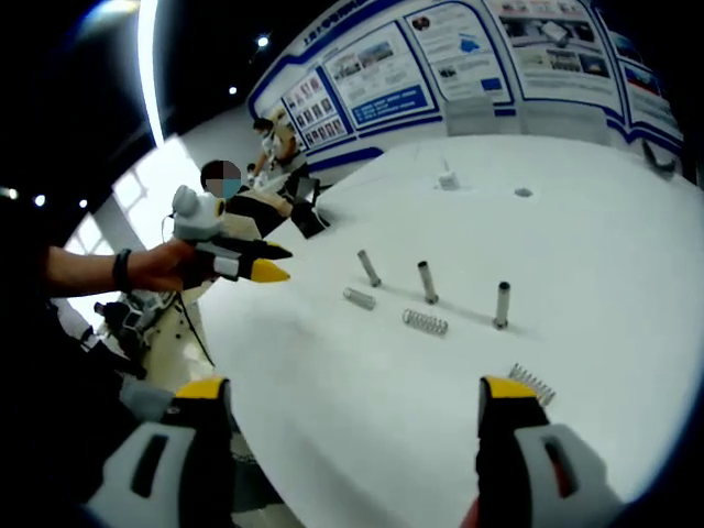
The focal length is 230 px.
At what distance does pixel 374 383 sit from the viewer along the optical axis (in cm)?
21.8

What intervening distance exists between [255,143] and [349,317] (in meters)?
4.86

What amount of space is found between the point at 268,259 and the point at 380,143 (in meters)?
2.67

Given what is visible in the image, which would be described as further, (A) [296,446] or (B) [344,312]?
(B) [344,312]

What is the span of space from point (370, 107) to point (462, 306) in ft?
8.84

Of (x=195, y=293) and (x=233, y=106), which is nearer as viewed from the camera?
(x=195, y=293)

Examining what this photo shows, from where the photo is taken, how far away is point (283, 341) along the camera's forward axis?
32.0 cm

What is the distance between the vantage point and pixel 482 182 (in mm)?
440

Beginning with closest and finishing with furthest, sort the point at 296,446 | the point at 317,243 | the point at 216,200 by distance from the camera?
the point at 296,446, the point at 216,200, the point at 317,243

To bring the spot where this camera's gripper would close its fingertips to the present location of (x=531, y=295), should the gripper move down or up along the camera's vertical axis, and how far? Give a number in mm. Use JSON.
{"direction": "up", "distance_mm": 36}

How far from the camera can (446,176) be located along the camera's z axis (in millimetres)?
438

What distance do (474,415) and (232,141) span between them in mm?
4986

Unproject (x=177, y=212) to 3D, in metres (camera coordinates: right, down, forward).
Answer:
(-0.231, -0.078, 0.227)

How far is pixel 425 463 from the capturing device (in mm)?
136

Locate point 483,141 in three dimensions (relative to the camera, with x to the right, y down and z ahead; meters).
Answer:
(0.492, -0.506, 0.686)

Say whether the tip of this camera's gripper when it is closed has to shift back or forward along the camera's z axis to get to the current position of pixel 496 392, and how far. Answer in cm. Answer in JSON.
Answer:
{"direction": "back", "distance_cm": 4.5}

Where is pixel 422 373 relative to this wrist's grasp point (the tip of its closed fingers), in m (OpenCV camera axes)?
(0.062, 0.037, 0.080)

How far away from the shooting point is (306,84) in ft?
7.55

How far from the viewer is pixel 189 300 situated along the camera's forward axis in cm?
284.4

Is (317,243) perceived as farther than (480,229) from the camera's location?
Yes

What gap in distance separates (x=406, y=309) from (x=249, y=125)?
5.03 m

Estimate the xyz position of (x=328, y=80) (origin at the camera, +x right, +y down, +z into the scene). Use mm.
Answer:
(-336, -2353, 2098)

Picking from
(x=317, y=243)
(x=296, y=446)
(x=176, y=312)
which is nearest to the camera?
(x=296, y=446)

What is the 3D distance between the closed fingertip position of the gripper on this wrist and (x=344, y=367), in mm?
130

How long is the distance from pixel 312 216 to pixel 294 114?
11.264 feet

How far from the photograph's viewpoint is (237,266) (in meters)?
0.25

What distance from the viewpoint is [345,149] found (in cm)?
290.3
